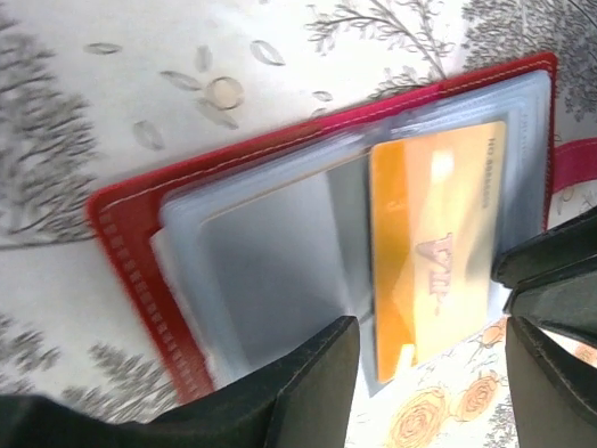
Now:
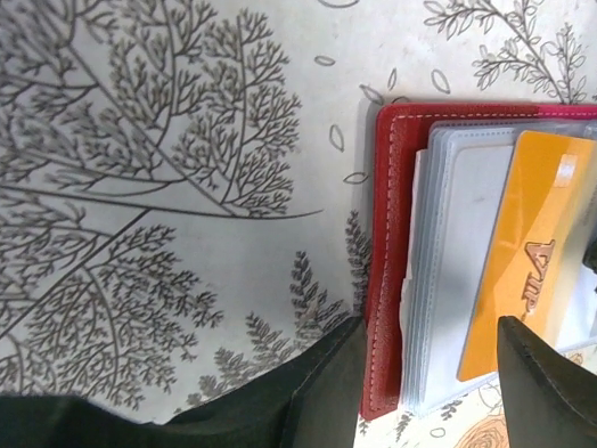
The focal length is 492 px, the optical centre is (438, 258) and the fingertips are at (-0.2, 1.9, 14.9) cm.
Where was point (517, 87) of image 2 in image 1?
[367, 46]
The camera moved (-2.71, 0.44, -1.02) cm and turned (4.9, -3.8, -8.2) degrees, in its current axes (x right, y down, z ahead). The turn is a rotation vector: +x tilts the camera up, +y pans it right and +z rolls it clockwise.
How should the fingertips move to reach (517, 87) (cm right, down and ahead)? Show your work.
Same point in image 1: (367, 46)
Lens distortion: small
Corrected for the turn = (367, 46) rotated by (-4.9, 3.8, 8.2) degrees = (428, 90)
Disparity in x = 428 - 517 = -89 px
Pixels from centre = 428 - 438 = -10 px
Depth = (focal length * move right - pixels from centre * move ahead) / disparity = (492 * (-2.71) - (-10) * (-1.02)) / (-89) = (-1333.32 - 10.2) / (-89) = -1343.52 / (-89) = 15.1 cm
Right of the camera = (x - centre x) * depth / focal length = (517 - 438) * 15.1 / 492 = 2.4 cm
Down from the camera = (y - centre y) * depth / focal length = (87 - 258) * 15.1 / 492 = -5.2 cm
Offset = (right, down, depth) - fingertips = (2.4, -5.2, 15.1) - (-0.2, 1.9, 14.9) = (2.6, -7.1, 0.2) cm
Would the fingertips close on that exact spot? no
